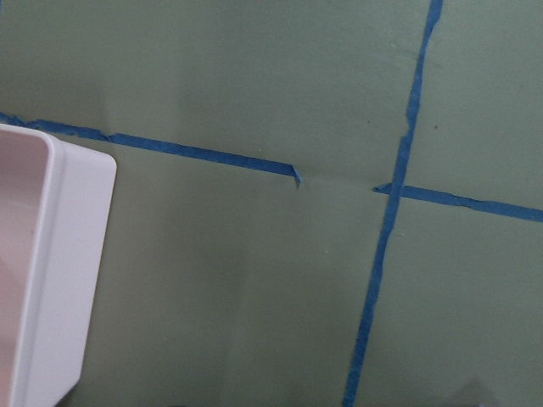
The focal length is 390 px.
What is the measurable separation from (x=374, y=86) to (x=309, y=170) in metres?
0.09

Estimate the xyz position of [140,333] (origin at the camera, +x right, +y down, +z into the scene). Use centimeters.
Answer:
(-12.3, 12.3, 36.7)

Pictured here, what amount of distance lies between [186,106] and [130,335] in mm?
219

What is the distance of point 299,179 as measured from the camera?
1.123ft

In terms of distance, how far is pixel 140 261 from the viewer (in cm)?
36.4

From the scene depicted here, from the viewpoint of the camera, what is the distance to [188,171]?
13.97 inches

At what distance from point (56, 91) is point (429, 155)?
34.3 centimetres

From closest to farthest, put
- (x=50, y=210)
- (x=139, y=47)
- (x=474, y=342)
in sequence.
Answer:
(x=50, y=210)
(x=474, y=342)
(x=139, y=47)

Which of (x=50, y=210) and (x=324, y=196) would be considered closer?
(x=50, y=210)

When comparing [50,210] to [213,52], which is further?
[213,52]

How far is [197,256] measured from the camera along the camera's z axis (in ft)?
1.17

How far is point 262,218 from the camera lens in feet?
1.14

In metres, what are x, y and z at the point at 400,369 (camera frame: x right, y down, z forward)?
(0.110, 0.145, 0.340)

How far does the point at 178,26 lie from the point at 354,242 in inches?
9.73

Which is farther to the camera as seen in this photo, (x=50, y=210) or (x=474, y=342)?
(x=474, y=342)

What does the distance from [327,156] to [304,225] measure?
0.209 feet

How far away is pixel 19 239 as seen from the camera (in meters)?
0.38

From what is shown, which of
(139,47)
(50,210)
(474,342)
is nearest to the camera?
(50,210)

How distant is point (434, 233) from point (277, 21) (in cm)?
22.7

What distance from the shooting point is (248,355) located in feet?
1.17

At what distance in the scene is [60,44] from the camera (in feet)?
1.20

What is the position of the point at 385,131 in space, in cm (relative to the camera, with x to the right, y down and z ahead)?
(9.6, -6.0, 33.3)

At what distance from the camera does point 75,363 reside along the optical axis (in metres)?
0.35
